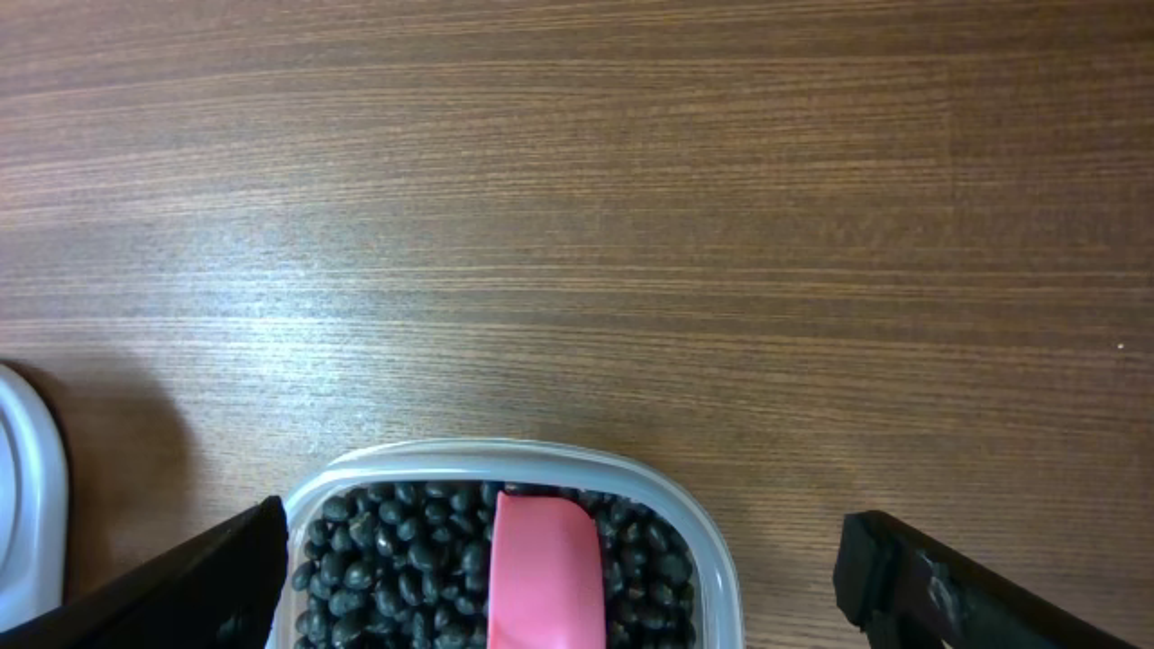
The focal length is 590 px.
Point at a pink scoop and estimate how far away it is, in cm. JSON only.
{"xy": [547, 595], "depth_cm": 17.7}
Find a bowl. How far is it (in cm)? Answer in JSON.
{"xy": [511, 460], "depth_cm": 18.7}
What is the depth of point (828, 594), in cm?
22.8
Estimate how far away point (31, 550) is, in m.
0.288
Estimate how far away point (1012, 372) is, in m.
0.222
